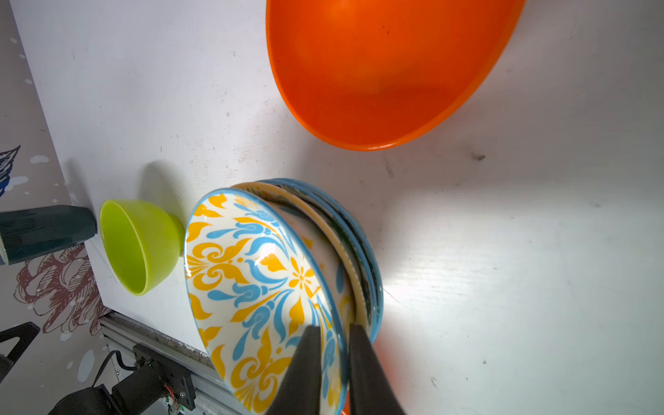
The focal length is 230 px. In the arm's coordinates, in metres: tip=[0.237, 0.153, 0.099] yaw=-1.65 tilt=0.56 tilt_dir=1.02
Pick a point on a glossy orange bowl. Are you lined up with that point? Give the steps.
Glossy orange bowl: pixel (379, 65)
Spot straight below the gripper: (394, 253)
Gap right in the picture ≈ -0.012 m
Gap up in the picture ≈ 0.117 m
Picture right, in the arm's axes = (cos(yaw), sin(yaw)) = (cos(-1.65), sin(-1.65)) = (-0.079, -0.997)
Picture up, in the arm's axes = (-sin(yaw), cos(yaw)) = (0.997, -0.079)
Move = gap right × picture right + gap up × picture up = -0.012 × (-0.079, -0.997) + 0.117 × (0.997, -0.079) = (0.118, 0.003) m
New position = tip + move = (0.237, 0.153) + (0.118, 0.003) = (0.355, 0.156) m
Length of the move = √(0.118² + 0.003²) = 0.118 m
Lined up (within 0.02 m)? 0.118 ≥ 0.02, so no
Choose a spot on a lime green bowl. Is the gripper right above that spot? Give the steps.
Lime green bowl: pixel (141, 232)
Spot straight below the gripper: (394, 253)
Gap right in the picture ≈ -0.255 m
Gap up in the picture ≈ -0.011 m, ignoring height (the point only appears above the landing spot because of the viewpoint)
Picture right, in the arm's axes = (cos(yaw), sin(yaw)) = (cos(-1.65), sin(-1.65)) = (-0.079, -0.997)
Picture up, in the arm's axes = (-sin(yaw), cos(yaw)) = (0.997, -0.079)
Move = gap right × picture right + gap up × picture up = -0.255 × (-0.079, -0.997) + (-0.011) × (0.997, -0.079) = (0.009, 0.255) m
New position = tip + move = (0.237, 0.153) + (0.009, 0.255) = (0.246, 0.408) m
Length of the move = √(0.009² + 0.255²) = 0.255 m
Lined up (within 0.02 m)? 0.255 ≥ 0.02, so no
